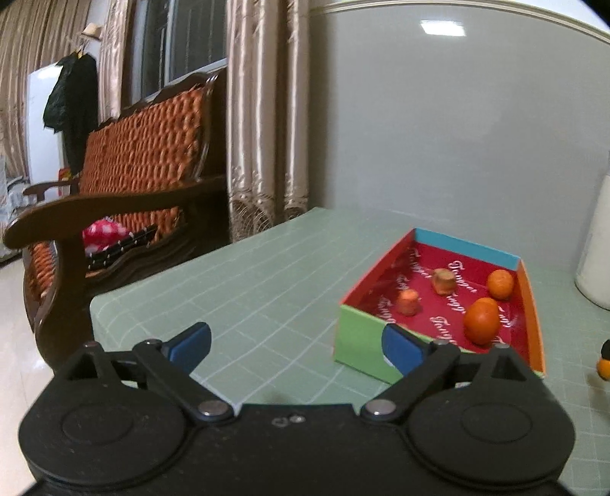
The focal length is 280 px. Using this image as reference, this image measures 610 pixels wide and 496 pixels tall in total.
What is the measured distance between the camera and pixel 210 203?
724 millimetres

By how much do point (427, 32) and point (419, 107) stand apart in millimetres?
185

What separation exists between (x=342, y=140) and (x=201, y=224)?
423 mm

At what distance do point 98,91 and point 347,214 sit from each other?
6.496 ft

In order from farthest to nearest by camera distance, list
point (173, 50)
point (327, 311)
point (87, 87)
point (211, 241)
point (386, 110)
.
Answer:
point (87, 87)
point (173, 50)
point (211, 241)
point (386, 110)
point (327, 311)

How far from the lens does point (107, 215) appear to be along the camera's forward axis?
1.559ft

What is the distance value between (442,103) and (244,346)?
56.6cm

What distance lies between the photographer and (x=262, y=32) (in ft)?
1.59

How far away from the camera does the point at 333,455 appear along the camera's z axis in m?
0.05

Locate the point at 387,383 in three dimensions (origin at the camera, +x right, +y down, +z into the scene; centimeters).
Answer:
(6.9, 9.9, 20.1)

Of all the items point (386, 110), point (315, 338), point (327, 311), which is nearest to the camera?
point (315, 338)

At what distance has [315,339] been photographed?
0.25 meters

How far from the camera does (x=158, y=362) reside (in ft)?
0.26

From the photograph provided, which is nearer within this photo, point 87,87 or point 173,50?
point 173,50

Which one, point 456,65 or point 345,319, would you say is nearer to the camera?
point 345,319

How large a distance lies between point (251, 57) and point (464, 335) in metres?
0.68

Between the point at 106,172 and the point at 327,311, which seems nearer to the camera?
the point at 327,311

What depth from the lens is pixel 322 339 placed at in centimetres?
25.4

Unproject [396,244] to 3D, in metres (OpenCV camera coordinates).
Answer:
(0.112, -0.015, 0.314)

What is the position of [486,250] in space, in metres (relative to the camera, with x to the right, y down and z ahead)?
(0.250, -0.010, 0.321)

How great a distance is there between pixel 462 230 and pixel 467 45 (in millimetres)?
403

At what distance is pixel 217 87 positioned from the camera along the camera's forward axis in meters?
0.64

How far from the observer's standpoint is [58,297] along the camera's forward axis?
0.43 m
